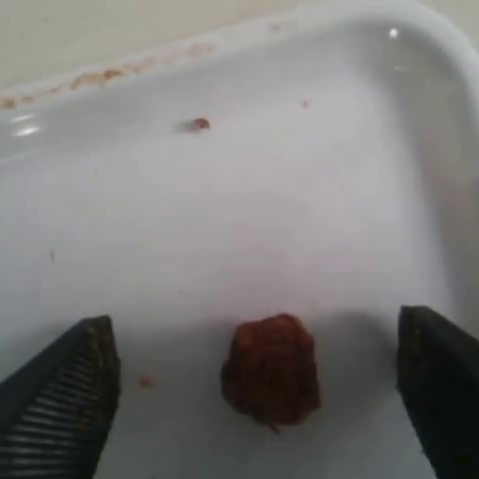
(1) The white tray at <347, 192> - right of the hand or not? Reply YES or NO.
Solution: YES.
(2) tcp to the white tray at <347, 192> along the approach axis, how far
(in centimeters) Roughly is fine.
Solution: Around 2 centimeters forward.
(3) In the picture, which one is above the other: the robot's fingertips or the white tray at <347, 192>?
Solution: In the picture, the white tray at <347, 192> is above the robot's fingertips.
